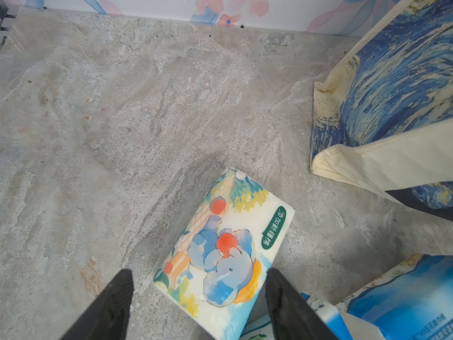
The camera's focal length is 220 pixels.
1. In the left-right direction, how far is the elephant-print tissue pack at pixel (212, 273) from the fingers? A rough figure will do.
Right: 1 cm.
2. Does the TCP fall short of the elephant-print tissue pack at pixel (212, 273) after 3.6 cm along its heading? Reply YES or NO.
YES.
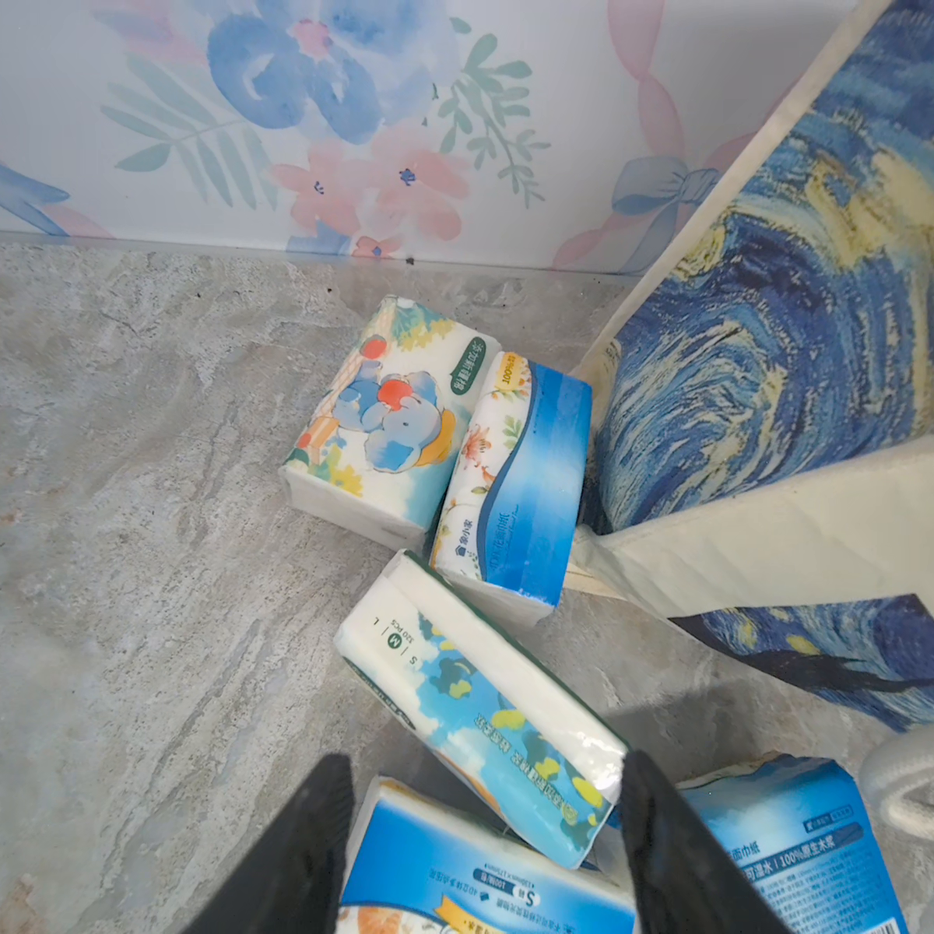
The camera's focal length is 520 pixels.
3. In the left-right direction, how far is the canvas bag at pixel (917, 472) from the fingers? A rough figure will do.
Right: 12 cm.
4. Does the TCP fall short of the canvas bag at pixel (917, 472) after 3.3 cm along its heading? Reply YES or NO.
YES.
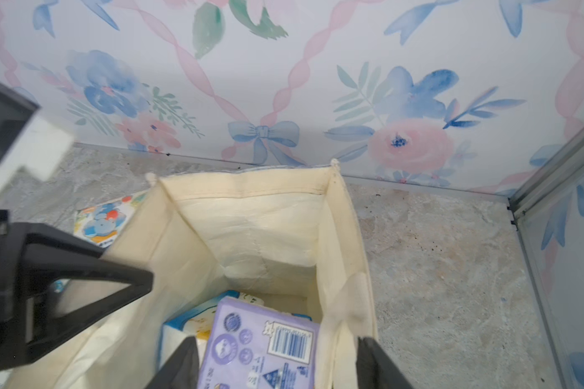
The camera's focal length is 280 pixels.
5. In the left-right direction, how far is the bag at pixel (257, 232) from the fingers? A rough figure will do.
Left: 3 cm.
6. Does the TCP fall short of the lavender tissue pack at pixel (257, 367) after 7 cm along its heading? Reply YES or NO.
YES.
